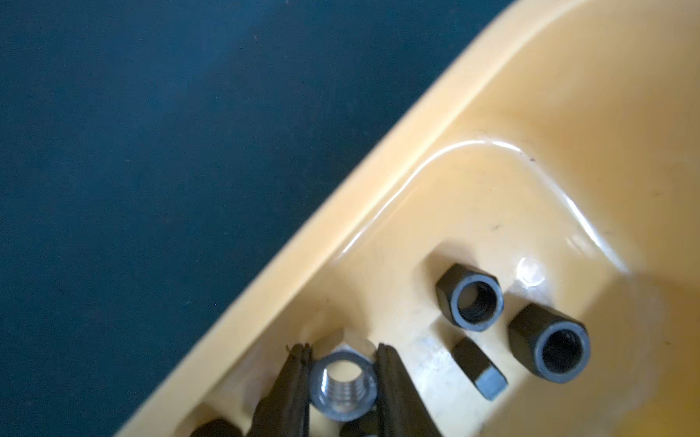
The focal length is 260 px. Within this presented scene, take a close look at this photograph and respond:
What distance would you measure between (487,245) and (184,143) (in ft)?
0.409

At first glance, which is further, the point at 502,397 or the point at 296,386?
the point at 502,397

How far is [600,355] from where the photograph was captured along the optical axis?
11.5 centimetres

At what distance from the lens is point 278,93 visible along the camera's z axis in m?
0.098

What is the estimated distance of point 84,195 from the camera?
95 millimetres

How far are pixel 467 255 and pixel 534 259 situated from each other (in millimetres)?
28

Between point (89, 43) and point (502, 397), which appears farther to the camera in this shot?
point (502, 397)

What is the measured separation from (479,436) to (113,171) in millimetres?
178

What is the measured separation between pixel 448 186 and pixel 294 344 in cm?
8.4

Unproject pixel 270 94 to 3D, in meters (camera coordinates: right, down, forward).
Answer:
(-0.031, -0.044, 0.098)

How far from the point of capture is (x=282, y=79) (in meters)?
0.097

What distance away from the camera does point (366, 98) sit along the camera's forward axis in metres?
0.101

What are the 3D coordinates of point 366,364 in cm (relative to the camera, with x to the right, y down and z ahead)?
(0.5, 4.6, 8.8)

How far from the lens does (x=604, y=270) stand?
4.43 inches

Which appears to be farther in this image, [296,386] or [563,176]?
[563,176]

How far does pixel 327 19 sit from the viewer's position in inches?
3.82

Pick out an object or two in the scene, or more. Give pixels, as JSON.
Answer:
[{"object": "storage box", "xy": [500, 109]}]

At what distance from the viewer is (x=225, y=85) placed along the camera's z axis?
0.315 ft
